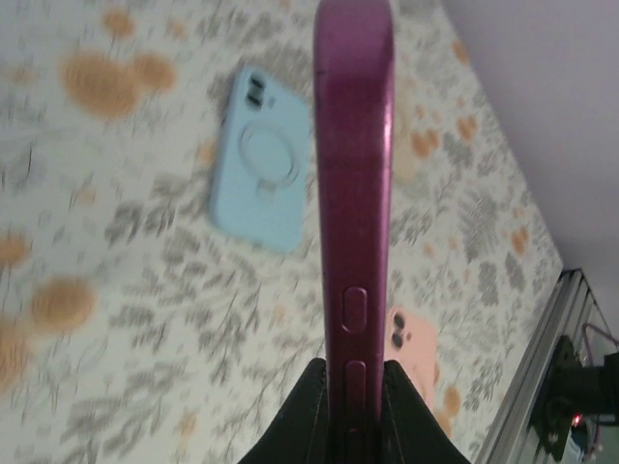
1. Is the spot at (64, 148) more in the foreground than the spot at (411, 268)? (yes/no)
yes
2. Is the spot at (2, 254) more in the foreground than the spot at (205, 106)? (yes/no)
yes
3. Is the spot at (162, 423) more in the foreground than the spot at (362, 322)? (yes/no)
no
